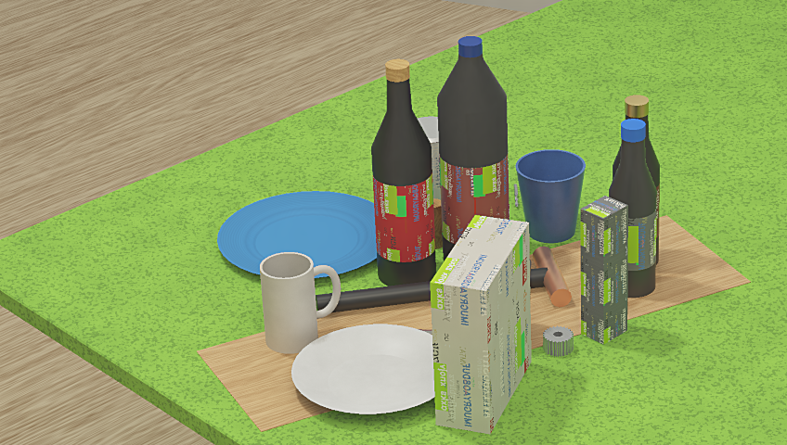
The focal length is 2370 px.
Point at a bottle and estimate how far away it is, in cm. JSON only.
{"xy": [641, 208], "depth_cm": 293.1}
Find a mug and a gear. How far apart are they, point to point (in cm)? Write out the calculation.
Mug: pixel (292, 300), depth ≈ 287.6 cm
Gear: pixel (558, 341), depth ≈ 287.2 cm
Difference in the image plane ≈ 32.6 cm
Depth difference = 287.6 − 287.2 = 0.4 cm
Total distance = √(difference in the image plane² + depth difference²) = √(32.6² + 0.4²) = 32.6 cm
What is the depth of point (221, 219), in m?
3.221
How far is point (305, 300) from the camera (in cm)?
288.6
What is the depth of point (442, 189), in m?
3.035
